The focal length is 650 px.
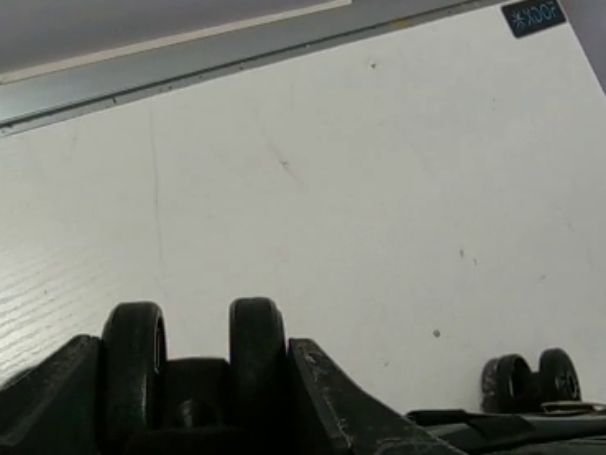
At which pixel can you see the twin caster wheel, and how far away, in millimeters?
[135, 355], 126 millimeters

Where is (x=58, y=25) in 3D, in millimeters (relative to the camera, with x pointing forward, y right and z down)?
(320, -124, -102)

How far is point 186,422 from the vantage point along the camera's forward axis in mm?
122

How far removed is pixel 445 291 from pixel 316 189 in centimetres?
12.7

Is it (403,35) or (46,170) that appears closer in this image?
(46,170)

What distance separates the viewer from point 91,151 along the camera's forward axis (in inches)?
13.31

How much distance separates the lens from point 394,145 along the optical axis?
1.613 ft

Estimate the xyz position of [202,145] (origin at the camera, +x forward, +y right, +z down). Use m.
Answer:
(0.385, -0.060, -0.049)

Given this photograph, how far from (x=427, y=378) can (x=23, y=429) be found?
1.257ft

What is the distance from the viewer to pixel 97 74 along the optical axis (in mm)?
361

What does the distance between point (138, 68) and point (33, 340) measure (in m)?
0.175

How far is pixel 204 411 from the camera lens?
126mm

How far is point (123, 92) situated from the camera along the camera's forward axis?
0.364m

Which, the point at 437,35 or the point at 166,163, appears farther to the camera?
the point at 437,35

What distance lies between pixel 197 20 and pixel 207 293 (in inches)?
6.80

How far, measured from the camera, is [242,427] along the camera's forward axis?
12.1 centimetres

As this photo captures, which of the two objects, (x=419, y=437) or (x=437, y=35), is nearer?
(x=419, y=437)

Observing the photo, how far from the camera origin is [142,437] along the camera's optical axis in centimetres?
11.5
